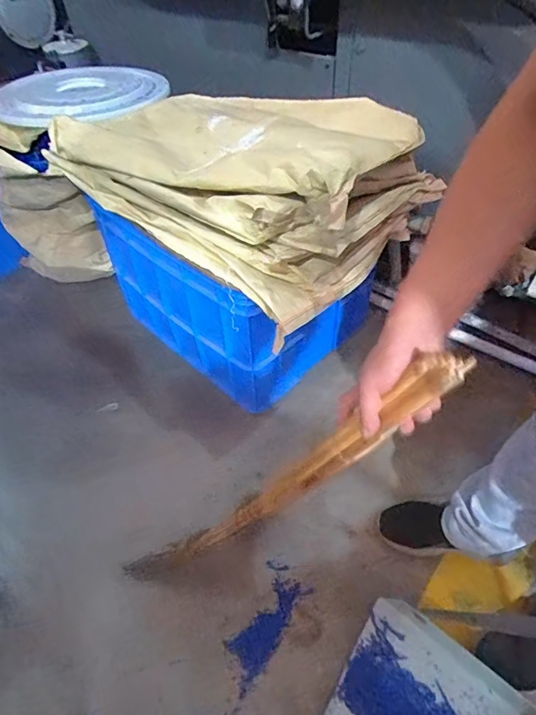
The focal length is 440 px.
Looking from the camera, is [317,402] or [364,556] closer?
[364,556]

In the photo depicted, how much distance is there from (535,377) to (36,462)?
1.255 meters

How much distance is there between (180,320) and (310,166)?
0.514 m

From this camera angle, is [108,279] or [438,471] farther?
[108,279]

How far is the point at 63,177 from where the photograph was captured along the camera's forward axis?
1074mm

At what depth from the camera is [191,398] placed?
114.0cm

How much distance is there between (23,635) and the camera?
800 mm

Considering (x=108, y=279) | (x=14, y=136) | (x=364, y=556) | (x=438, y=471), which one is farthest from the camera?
(x=108, y=279)

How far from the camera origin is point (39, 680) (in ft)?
2.460

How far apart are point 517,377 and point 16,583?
4.071ft

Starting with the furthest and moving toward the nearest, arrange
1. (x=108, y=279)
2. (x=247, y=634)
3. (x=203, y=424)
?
(x=108, y=279)
(x=203, y=424)
(x=247, y=634)

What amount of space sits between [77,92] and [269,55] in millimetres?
569

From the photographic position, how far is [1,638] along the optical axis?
2.603 feet

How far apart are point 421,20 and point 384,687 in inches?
53.25

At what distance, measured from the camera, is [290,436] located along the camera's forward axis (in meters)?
1.061

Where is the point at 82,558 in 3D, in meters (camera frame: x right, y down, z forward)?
(-0.380, 0.410, 0.897)

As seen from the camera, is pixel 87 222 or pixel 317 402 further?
pixel 87 222

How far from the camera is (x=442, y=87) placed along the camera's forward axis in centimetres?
107.7

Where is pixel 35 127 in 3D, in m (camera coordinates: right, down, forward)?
(-0.610, -0.603, 1.153)

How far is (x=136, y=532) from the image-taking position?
0.911 meters

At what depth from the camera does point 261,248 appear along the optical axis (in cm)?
78.1

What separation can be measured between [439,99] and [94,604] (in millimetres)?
1365

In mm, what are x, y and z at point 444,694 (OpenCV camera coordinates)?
(289, 550, 717)
